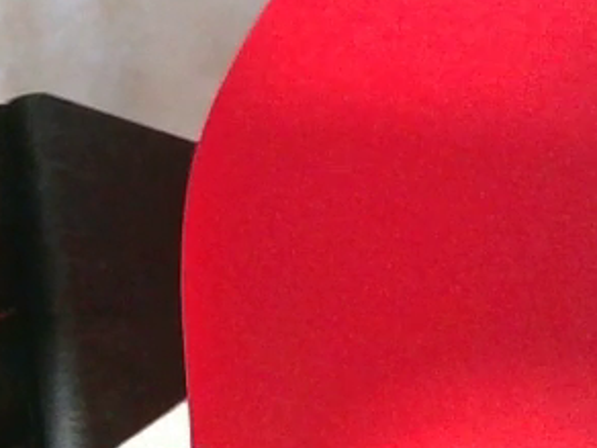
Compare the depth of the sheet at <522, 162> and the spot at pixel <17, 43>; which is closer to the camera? The sheet at <522, 162>.
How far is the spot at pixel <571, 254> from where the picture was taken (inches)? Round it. 5 in.
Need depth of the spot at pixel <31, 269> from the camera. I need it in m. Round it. 0.12 m.
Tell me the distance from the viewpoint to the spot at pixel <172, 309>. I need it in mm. 130 mm.
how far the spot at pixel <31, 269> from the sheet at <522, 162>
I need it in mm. 82 mm.
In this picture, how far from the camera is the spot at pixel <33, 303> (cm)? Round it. 12 cm.
